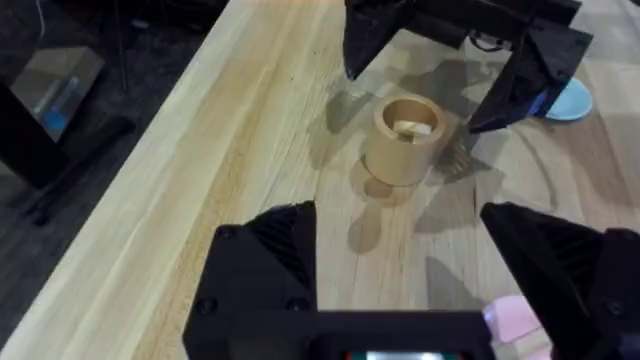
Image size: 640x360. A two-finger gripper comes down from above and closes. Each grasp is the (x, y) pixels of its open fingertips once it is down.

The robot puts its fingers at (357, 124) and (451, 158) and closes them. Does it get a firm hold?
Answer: Yes

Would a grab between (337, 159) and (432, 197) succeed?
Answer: No

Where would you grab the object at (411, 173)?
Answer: [[358, 130], [447, 155]]

